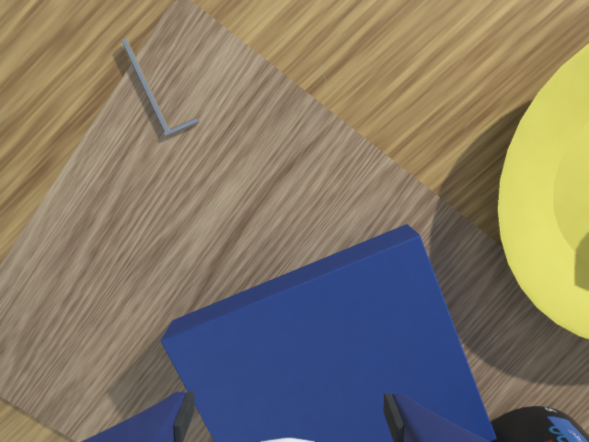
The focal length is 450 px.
How far back from the lens is point x=0, y=19? A rough figure will do. Say it as you would aloud.

Twenty-three centimetres.

how far between point x=111, y=227 and the hex key near x=151, y=97
A rough figure will do. Say it as you would aloud.

Eight centimetres.

Determine whether the box near x=329, y=350 is positioned at a distance of less than 20 centimetres from the camera.

No.

Does the gap between the lens and the hex key near x=151, y=97 exceed 10 centimetres?

Yes.

How far into the scene is point x=340, y=228, counting from the camera? A rough figure will do. Say it as you would aloud.

Twenty-six centimetres.

